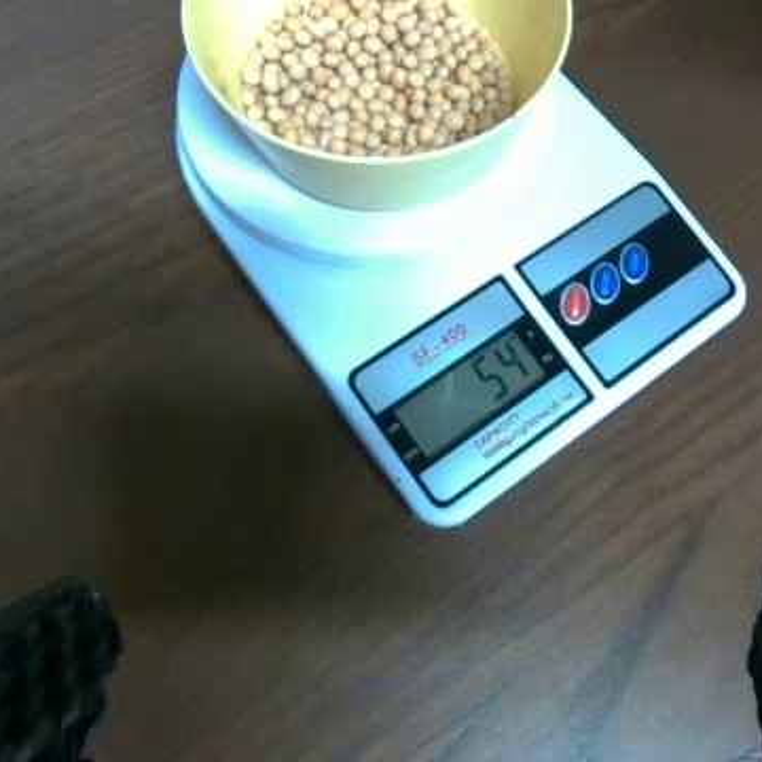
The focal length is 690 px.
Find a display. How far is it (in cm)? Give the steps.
Location: (492, 377)
Endpoints: (412, 434), (530, 351)
Size in the image = √((530 − 412)² + (434 − 351)²) = 144 px
Real size ≈ 5.1 cm
Depth = focal length × real size ÷ size in the image = 690 × 5.1 ÷ 144 = 24.4 cm
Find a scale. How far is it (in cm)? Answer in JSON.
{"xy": [487, 310], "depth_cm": 24.5}
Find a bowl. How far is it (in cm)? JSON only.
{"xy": [375, 183], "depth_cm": 21.3}
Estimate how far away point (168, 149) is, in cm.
28.6
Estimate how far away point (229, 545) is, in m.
0.232
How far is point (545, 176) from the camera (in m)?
0.262
